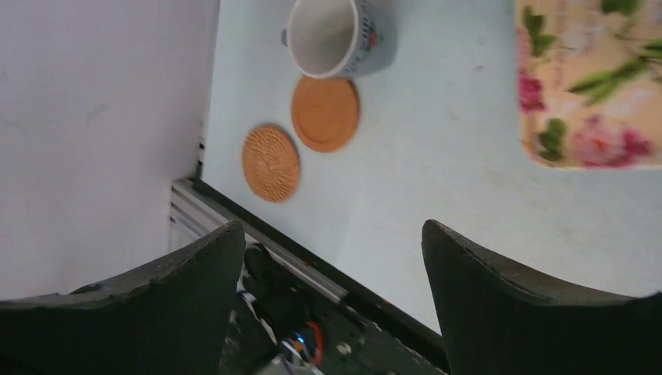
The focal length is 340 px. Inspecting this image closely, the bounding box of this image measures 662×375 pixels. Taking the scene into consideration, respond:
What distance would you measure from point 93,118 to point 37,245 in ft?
0.64

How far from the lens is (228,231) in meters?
0.13

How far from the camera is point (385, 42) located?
0.28 metres

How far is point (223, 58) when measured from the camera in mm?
451

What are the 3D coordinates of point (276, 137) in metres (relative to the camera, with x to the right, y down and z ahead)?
(-0.069, -0.062, 0.409)

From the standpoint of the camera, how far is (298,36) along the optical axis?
0.28m

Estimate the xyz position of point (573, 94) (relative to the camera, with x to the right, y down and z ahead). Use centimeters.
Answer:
(17.1, -6.6, 23.7)

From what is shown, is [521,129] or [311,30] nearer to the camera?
[521,129]

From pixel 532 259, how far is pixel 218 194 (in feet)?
1.38

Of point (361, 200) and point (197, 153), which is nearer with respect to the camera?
point (361, 200)

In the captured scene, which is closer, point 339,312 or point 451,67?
point 451,67

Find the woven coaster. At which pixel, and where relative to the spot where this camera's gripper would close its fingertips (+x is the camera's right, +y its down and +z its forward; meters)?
(270,164), offset (-0.079, -0.048, 0.275)

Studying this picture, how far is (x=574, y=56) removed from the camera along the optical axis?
233 millimetres

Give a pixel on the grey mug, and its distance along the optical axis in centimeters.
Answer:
(332, 35), 29.7 centimeters

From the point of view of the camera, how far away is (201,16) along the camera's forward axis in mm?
500

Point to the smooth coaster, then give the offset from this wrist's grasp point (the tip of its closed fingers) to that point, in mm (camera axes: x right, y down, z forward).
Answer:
(325, 113), offset (-9, -98, 214)

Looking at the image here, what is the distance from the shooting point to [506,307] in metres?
0.07

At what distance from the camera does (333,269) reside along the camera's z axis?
40.4 cm

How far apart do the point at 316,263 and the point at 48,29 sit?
1.342 ft

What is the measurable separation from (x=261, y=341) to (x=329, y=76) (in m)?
0.26
